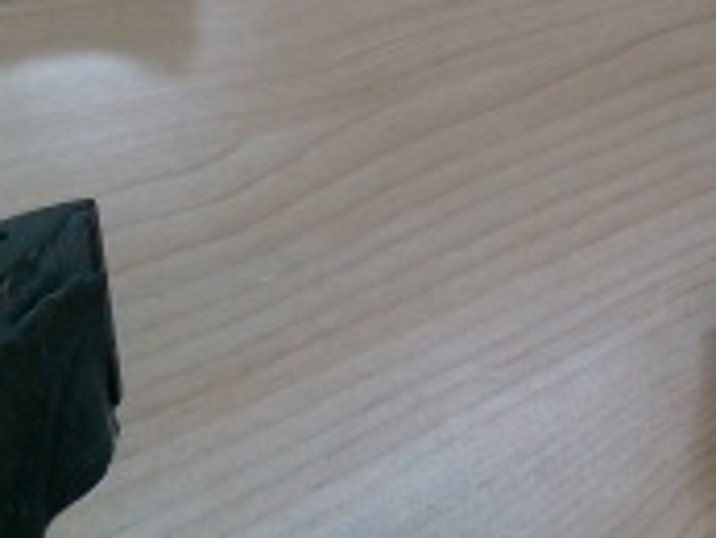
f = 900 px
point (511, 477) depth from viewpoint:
153mm
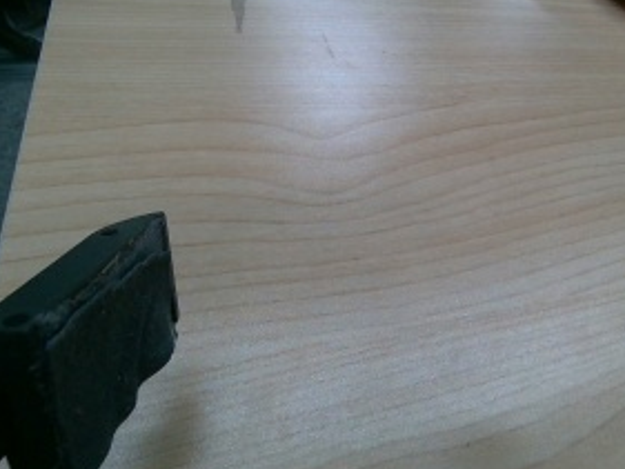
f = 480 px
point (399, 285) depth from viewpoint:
131mm
